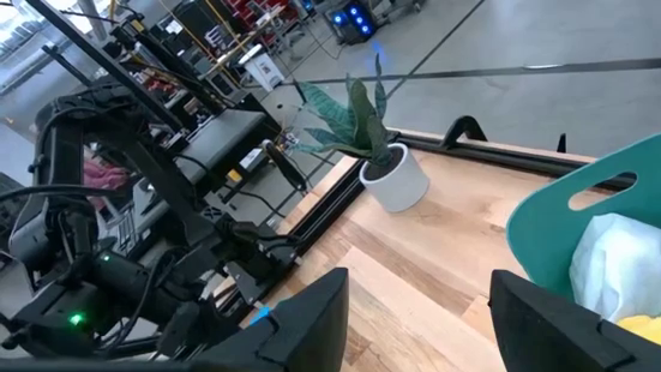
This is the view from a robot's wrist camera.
Operator: left or right of the gripper, the white cloth located at column 643, row 270?
Robot: right
Operator: What's the remaining forward stroke to the white cloth located at column 643, row 270? I need it in centimetres.
Robot: around 17.5 cm
